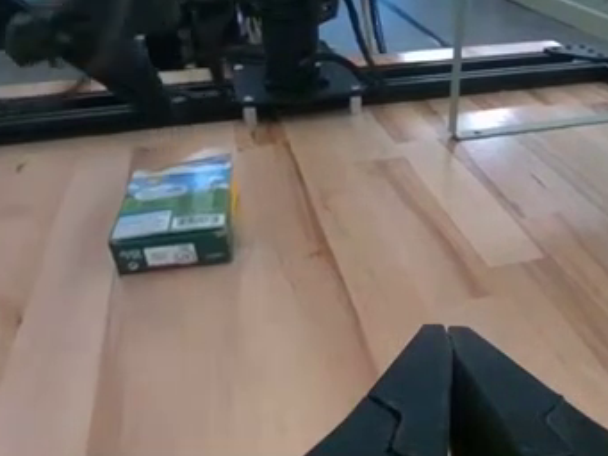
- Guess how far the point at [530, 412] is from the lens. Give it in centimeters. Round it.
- 7cm.
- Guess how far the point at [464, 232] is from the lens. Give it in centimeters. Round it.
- 40cm.
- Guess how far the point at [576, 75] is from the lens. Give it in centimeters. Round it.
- 64cm.
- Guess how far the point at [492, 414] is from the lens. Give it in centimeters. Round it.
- 7cm.
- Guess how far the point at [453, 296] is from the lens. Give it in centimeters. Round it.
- 34cm.
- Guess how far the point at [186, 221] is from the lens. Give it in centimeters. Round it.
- 38cm.
